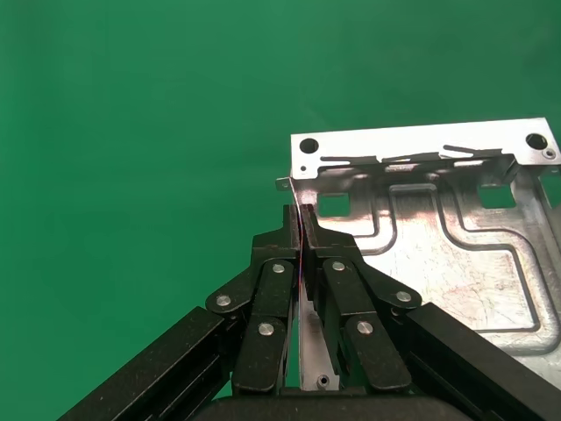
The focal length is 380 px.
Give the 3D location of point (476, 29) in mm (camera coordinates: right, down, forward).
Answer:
(142, -131, 277)

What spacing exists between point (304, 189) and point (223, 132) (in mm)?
147

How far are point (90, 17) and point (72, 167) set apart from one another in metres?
0.13

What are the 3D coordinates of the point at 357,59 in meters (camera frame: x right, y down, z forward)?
(0.057, -0.113, 0.286)

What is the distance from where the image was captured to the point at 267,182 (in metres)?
0.28

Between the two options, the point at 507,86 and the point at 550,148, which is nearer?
the point at 550,148

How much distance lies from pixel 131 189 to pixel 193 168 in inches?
2.05

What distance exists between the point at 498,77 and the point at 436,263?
0.19 meters

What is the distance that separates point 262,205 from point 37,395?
224 mm

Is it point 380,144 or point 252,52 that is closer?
point 380,144

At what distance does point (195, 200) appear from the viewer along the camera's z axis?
289 mm

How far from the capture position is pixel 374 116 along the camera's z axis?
0.914ft

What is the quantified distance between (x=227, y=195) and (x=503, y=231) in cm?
18.6

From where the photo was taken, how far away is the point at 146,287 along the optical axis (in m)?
0.28

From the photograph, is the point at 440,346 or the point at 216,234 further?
the point at 216,234

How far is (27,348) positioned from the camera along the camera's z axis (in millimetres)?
291

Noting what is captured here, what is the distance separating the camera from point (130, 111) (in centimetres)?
30.4

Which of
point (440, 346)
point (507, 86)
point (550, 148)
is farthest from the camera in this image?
point (507, 86)

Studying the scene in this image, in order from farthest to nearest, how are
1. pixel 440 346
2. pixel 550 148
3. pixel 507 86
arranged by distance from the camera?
pixel 507 86
pixel 550 148
pixel 440 346

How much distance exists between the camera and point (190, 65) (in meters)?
0.30

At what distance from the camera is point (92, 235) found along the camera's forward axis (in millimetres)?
296

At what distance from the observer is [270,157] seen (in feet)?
0.94

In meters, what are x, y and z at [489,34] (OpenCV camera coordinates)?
(0.151, -0.127, 0.275)
